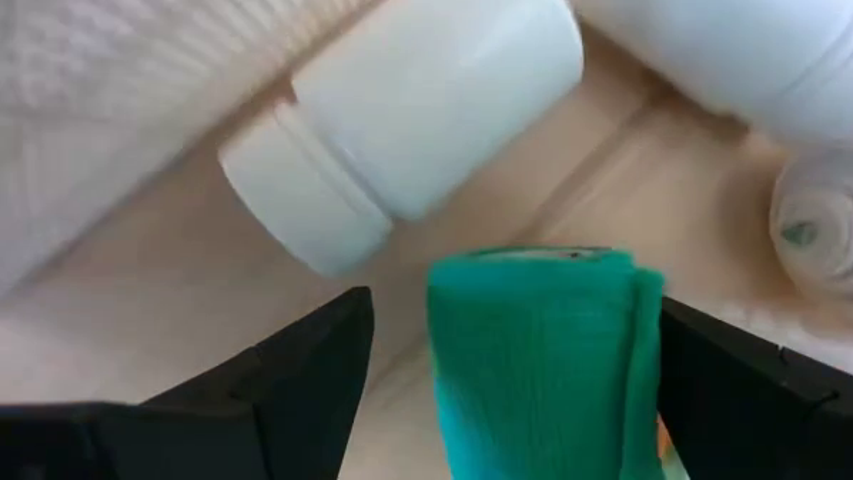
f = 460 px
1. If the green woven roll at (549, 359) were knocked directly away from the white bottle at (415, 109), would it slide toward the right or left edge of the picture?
right
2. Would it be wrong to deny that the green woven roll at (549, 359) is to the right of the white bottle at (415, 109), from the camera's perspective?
yes
